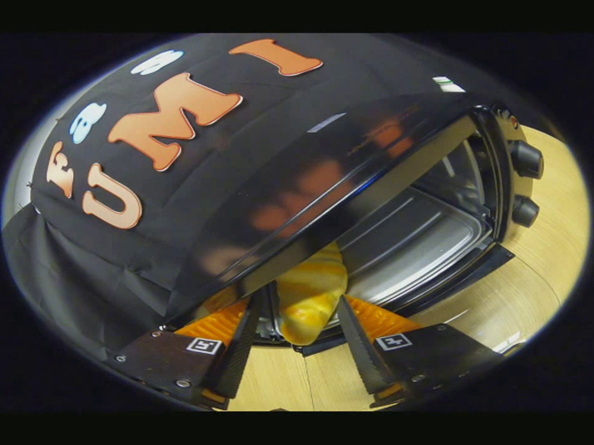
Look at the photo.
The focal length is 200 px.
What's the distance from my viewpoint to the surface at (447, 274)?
133 mm or so.

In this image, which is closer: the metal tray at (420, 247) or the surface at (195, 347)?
The surface at (195, 347), I think.

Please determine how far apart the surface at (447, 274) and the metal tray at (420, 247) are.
Around 38 mm.

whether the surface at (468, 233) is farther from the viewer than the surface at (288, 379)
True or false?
false

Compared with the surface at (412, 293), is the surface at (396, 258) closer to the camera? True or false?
false

